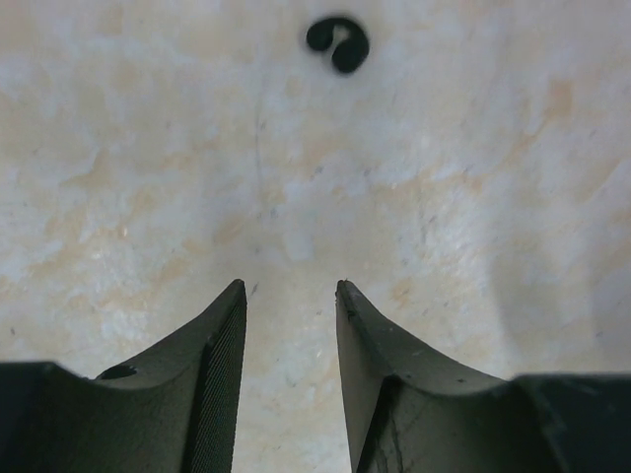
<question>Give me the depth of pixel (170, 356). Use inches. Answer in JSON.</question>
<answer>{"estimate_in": 3.2}</answer>
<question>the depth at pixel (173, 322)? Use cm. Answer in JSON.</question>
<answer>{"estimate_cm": 20.7}</answer>
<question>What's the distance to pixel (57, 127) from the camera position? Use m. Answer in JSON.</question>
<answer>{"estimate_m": 0.184}</answer>
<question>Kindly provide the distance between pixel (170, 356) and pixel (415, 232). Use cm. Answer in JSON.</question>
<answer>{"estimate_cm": 14.8}</answer>
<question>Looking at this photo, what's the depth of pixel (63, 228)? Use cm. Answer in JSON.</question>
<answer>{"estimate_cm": 19.4}</answer>
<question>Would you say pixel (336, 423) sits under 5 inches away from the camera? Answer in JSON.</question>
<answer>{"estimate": false}</answer>
